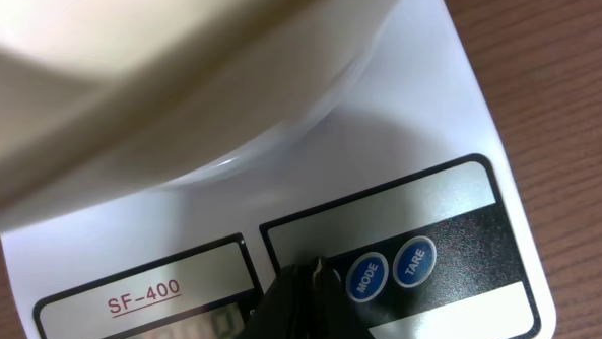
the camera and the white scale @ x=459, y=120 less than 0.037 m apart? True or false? false
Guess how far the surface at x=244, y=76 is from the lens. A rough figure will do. about 0.10 m
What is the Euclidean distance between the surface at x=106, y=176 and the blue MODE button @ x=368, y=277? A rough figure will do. about 0.09 m
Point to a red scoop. I don't see a red scoop.
